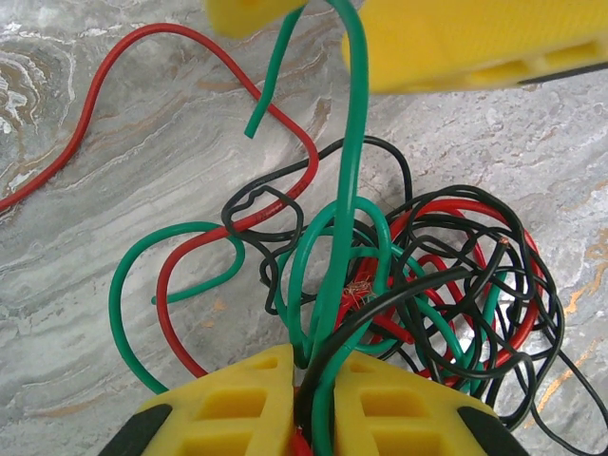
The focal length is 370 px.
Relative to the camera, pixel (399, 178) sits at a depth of 142 mm.
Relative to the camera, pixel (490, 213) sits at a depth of 122 mm.
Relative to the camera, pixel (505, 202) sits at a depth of 141 mm.
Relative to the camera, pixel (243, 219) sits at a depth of 136 mm.
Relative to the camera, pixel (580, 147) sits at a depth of 144 mm.
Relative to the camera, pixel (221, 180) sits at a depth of 142 mm.
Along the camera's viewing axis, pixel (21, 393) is 130 mm out.
